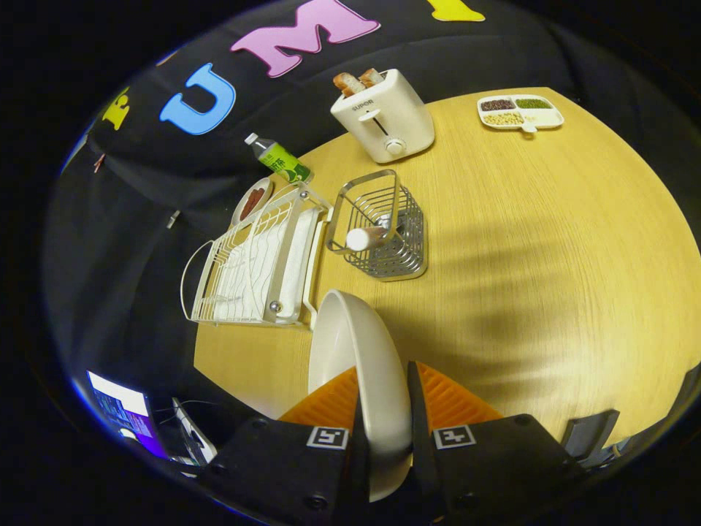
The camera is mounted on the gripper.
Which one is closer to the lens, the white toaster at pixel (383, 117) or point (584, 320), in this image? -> point (584, 320)
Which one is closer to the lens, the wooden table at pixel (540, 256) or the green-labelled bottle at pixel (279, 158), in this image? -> the wooden table
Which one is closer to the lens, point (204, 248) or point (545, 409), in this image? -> point (545, 409)
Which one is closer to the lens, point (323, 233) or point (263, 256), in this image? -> point (323, 233)
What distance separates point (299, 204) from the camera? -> 36.7 centimetres
